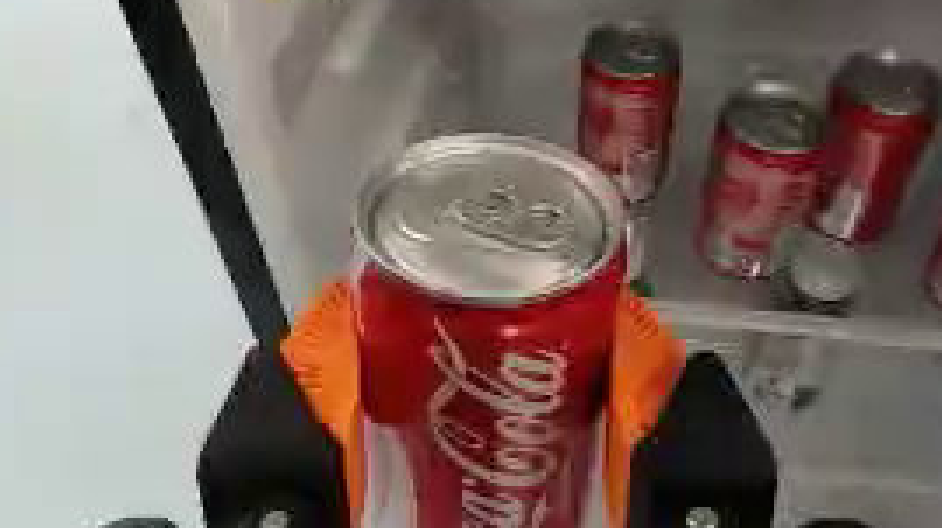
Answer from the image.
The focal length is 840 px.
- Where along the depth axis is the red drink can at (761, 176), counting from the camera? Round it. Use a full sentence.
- Seen from the camera, the red drink can at (761, 176) lies at a depth of 42 centimetres.
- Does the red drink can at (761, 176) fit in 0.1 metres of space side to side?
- yep
